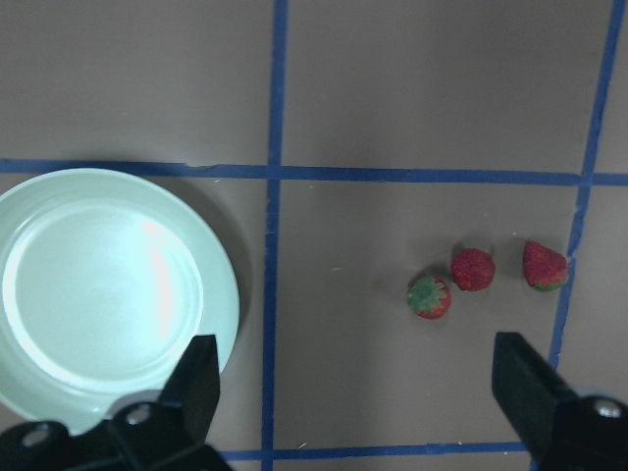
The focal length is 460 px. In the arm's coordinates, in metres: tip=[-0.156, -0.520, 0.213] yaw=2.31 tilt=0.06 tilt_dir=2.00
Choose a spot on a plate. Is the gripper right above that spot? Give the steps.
Plate: at (116, 274)
Where the gripper would land: (329, 229)
Gap right in the picture ~ -0.158 m
Gap up in the picture ~ -0.026 m
Picture right, in the arm's axes = (cos(yaw), sin(yaw)) = (cos(2.31), sin(2.31)) = (-0.674, 0.739)
Picture up, in the arm's axes = (-sin(yaw), cos(yaw)) = (-0.739, -0.674)
Move = gap right * picture right + gap up * picture up = -0.158 * (-0.674, 0.739) + (-0.026) * (-0.739, -0.674) = (0.126, -0.099) m
Target = tip + move = (-0.156, -0.520) + (0.126, -0.099) = (-0.030, -0.619) m
Distance to move = sqrt(0.126**2 + (-0.099)**2) = 0.160 m
Lined up (within 0.02 m)? 0.160 >= 0.02, so no
